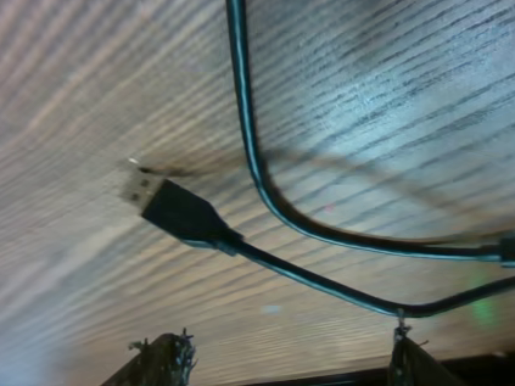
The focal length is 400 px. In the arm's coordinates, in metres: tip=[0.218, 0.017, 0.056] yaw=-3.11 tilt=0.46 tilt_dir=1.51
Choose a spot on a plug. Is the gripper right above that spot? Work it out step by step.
Plug: pixel (177, 211)
Where the gripper would land: (303, 167)
Error right in the picture ≈ -0.043 m
Error up in the picture ≈ -0.012 m
Picture right, in the arm's axes = (cos(yaw), sin(yaw)) = (cos(-3.11), sin(-3.11)) = (-1.000, -0.032)
Picture up, in the arm's axes = (-sin(yaw), cos(yaw)) = (0.032, -1.000)
Move = error right × picture right + error up × picture up = -0.043 × (-1.000, -0.032) + (-0.012) × (0.032, -1.000) = (0.043, 0.013) m
Target = tip + move = (0.218, 0.017) + (0.043, 0.013) = (0.261, 0.030) m
Distance to move = √(0.043² + 0.013²) = 0.045 m
Lined up (within 0.02 m)? 0.045 ≥ 0.02, so no
